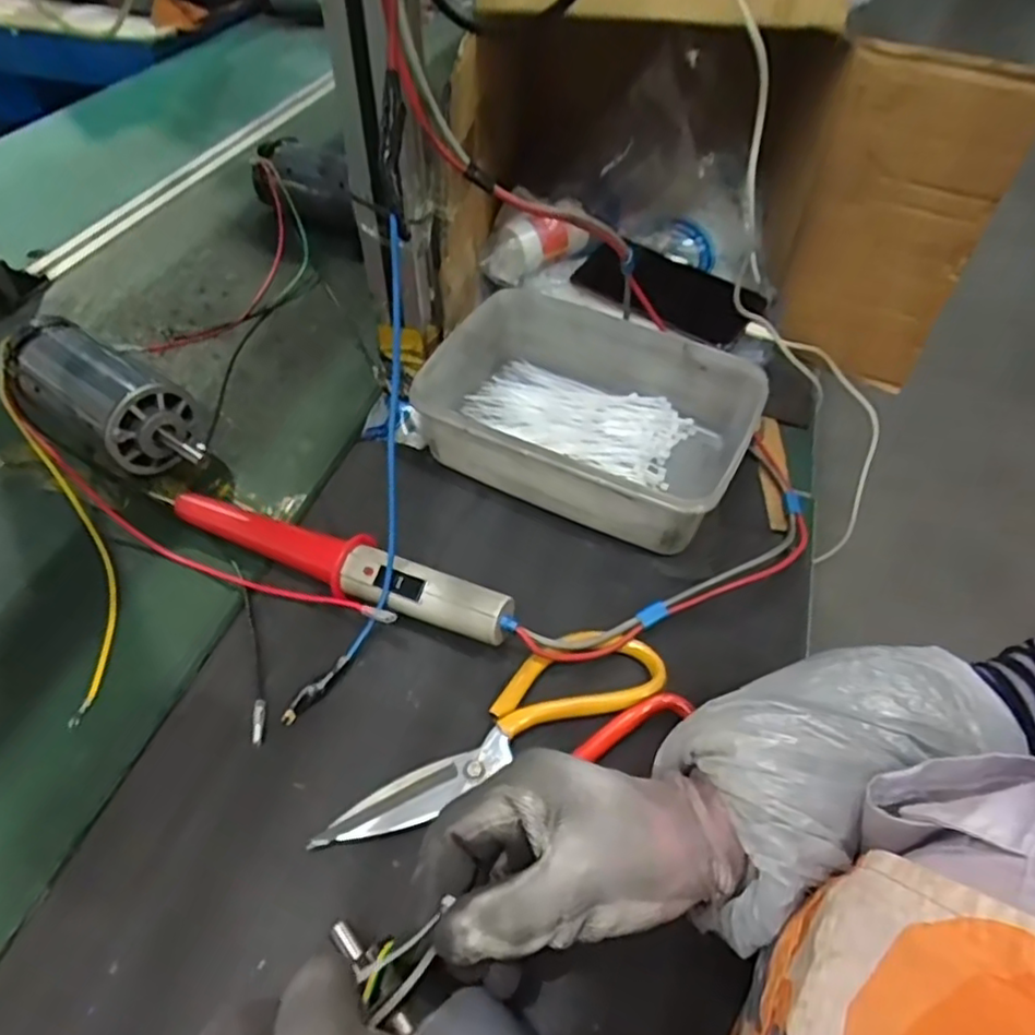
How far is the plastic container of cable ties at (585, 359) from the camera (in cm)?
50.8
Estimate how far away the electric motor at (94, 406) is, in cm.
53.0
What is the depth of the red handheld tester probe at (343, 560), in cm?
44.4
